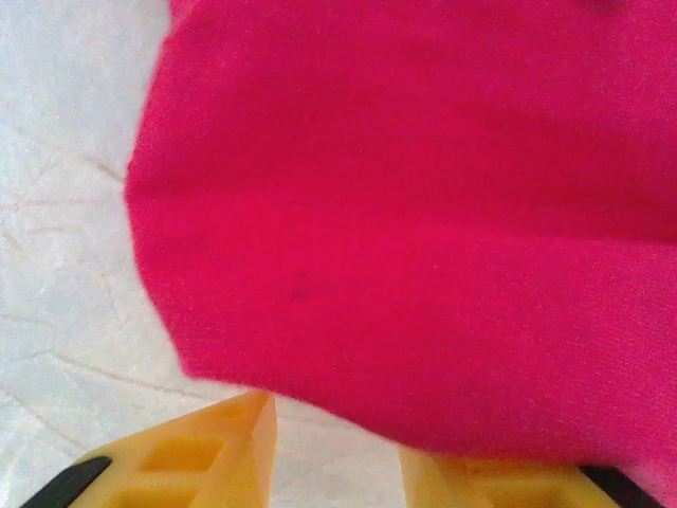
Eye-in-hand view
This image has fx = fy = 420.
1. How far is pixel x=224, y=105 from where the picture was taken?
91 mm
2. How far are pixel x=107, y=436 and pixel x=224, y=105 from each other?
95 mm
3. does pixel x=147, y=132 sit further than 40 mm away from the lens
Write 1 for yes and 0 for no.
1
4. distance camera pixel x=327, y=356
95 mm
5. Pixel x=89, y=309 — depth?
106 mm
